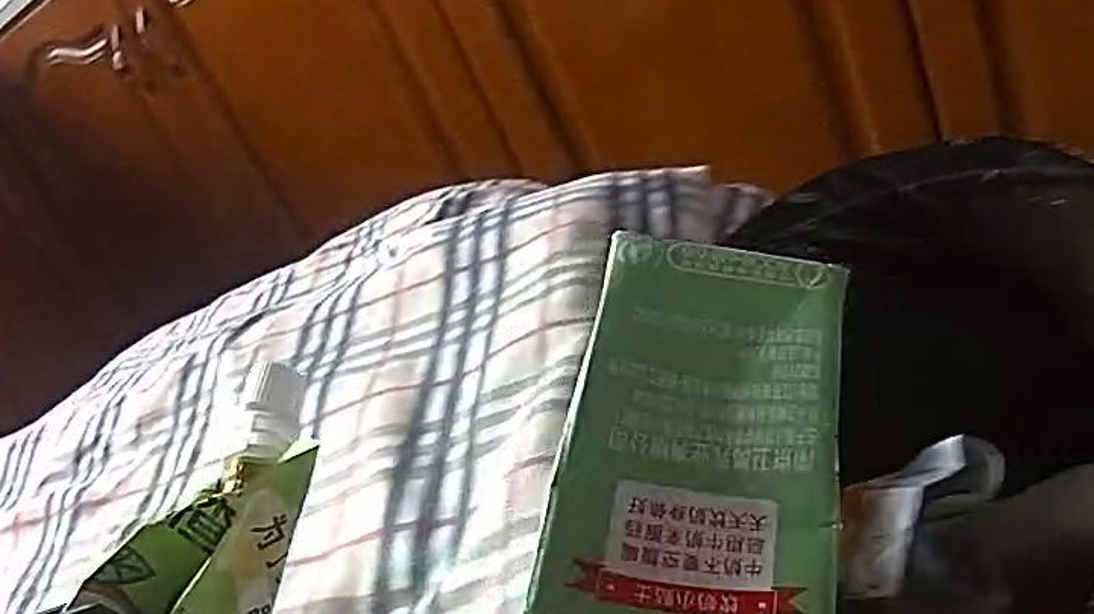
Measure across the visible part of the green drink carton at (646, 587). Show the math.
Real size ≈ 3.2 cm
Endpoints: (532, 573), (832, 610)
Apparent size = √((832 − 532)² + (610 − 573)²) = 302 px
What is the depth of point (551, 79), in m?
0.928
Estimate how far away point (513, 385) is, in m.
0.322
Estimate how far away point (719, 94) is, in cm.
88.2
